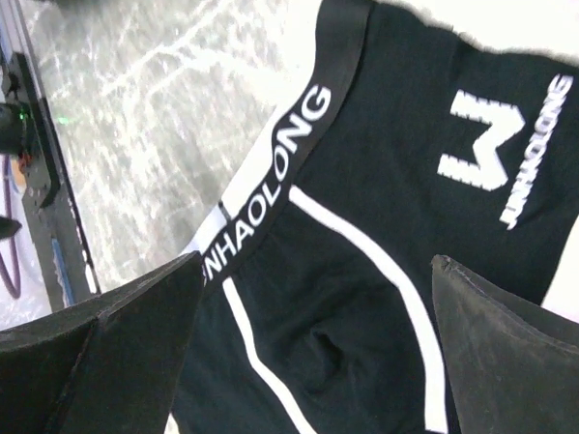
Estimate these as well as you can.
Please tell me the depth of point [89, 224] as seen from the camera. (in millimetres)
459 millimetres
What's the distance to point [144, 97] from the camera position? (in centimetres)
36.9 centimetres
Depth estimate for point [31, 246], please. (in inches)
22.4 inches
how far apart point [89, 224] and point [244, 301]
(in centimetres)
25.5 centimetres
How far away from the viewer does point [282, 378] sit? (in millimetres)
262 millimetres
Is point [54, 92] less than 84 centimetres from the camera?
Yes
